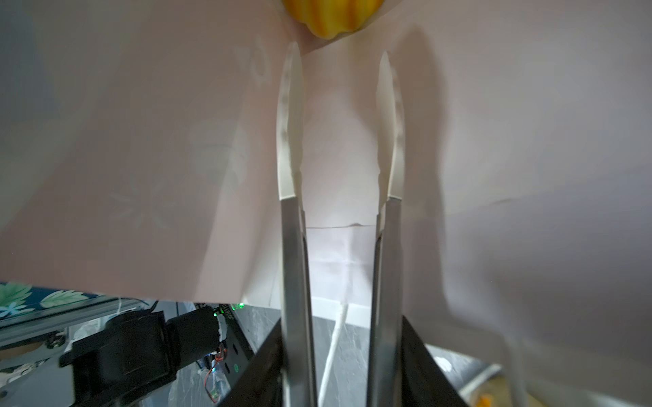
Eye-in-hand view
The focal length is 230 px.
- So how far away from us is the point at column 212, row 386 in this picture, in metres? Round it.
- 0.36 metres
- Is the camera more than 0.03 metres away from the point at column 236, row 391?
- Yes
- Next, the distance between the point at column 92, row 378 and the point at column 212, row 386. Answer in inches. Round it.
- 7 inches
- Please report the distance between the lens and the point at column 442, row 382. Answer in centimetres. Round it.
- 7 centimetres
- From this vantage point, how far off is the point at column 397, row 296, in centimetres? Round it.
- 8 centimetres
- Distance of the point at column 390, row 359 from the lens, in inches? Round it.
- 3 inches
